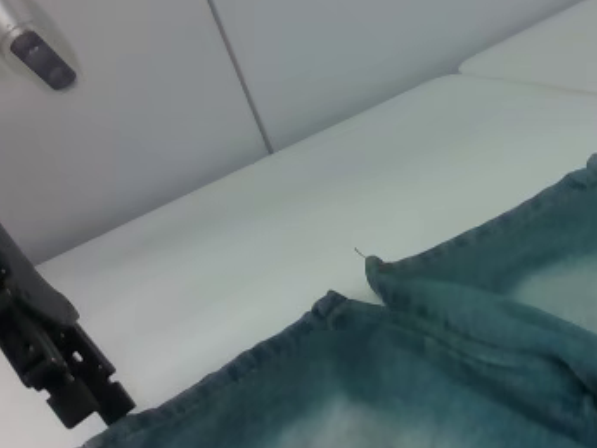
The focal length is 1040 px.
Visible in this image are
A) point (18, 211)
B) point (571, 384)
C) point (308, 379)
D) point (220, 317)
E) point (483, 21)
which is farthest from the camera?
point (483, 21)

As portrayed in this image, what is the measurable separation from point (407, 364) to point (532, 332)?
84mm

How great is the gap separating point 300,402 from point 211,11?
479mm

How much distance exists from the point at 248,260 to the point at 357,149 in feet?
0.612

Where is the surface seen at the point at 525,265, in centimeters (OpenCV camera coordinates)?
(12.9, 2.4, 58.7)

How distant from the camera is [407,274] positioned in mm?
626

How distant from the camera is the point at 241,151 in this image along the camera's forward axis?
3.180 feet

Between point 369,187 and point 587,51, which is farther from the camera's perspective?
point 587,51

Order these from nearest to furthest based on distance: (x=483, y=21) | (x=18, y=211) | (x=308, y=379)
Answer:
(x=308, y=379)
(x=18, y=211)
(x=483, y=21)

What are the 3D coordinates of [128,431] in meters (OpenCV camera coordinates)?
(-0.091, 0.113, 0.579)

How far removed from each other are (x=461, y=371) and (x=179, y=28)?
0.517 metres

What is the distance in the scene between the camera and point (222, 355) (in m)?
0.630

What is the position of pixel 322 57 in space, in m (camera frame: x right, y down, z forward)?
(0.023, -0.154, 0.975)

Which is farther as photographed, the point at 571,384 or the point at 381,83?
the point at 381,83

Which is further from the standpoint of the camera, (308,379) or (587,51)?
(587,51)

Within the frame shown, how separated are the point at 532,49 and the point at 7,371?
0.549m

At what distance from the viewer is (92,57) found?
0.899 m

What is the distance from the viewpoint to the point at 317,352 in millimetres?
581

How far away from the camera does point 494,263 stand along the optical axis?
1.977 feet

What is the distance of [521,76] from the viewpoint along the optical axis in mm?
910

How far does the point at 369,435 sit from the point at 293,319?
16.0 cm

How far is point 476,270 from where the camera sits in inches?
23.79

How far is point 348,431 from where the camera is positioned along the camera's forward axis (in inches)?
19.65
